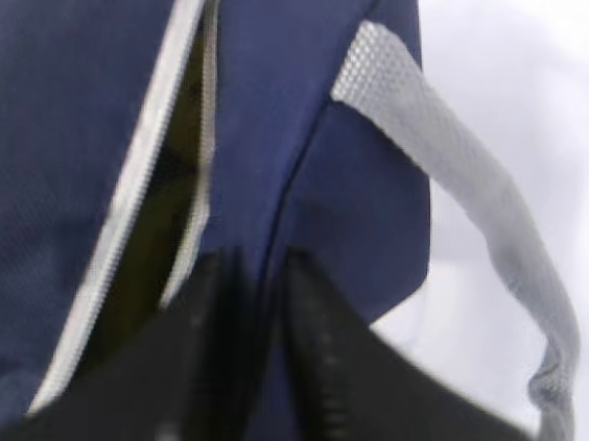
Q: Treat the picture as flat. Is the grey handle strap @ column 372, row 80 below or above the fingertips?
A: Above
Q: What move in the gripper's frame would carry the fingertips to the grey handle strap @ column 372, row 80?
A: Right by 3 cm; up by 4 cm; forward by 1 cm
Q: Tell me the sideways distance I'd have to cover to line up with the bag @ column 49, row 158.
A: Left by 5 cm
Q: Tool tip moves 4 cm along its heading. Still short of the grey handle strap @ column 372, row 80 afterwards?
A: No
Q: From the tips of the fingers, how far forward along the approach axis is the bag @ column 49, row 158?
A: 3 cm
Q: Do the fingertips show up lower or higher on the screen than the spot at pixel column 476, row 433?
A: Higher
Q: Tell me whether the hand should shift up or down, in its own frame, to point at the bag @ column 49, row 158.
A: Up
